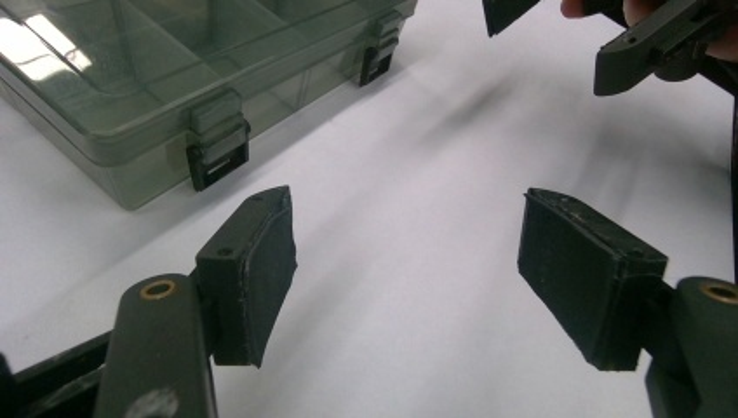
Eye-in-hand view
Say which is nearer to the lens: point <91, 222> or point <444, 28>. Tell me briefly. Point <91, 222>, by the look of it.
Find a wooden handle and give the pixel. I can't tell, because I don't see any wooden handle.
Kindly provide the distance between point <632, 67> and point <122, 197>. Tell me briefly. Around 20.0 centimetres, point to point.
